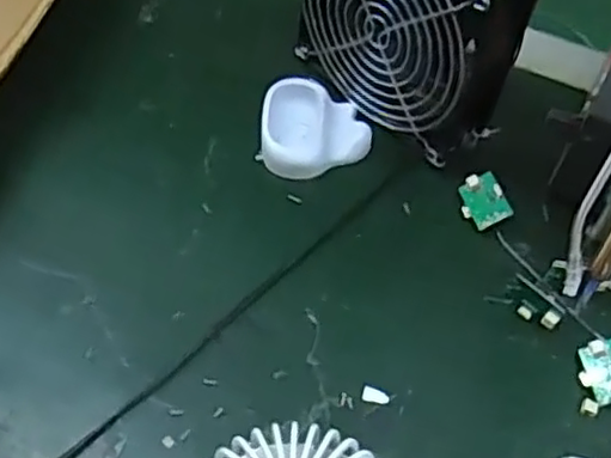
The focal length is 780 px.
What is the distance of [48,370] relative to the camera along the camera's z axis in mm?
366

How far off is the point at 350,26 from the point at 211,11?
0.12 meters

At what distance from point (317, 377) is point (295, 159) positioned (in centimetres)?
12.9

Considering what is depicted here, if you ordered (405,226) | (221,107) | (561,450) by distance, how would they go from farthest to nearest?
(221,107) > (405,226) > (561,450)

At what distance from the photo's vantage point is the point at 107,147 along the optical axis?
0.44 meters

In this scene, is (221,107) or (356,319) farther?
(221,107)

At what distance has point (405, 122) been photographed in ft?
1.44

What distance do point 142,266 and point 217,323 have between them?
0.05 metres

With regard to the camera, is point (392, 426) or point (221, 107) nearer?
point (392, 426)

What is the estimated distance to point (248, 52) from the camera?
1.609 feet

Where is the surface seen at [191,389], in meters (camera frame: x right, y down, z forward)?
(-0.054, 0.076, 0.366)

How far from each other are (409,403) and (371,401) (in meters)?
0.02

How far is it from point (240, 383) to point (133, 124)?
0.568ft

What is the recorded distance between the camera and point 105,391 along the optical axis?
0.36m

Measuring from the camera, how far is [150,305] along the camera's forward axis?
1.271 feet

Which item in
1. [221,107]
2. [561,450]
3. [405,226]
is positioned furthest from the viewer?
[221,107]

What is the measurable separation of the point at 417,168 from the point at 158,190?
5.72 inches

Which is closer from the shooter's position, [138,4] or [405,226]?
[405,226]

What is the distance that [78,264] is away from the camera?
39.9 cm

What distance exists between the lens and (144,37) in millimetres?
493

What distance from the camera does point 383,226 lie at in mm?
425

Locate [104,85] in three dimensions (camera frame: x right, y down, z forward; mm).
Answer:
(-119, -85, 469)

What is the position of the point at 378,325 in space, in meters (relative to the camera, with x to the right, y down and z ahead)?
(0.037, 0.049, 0.392)
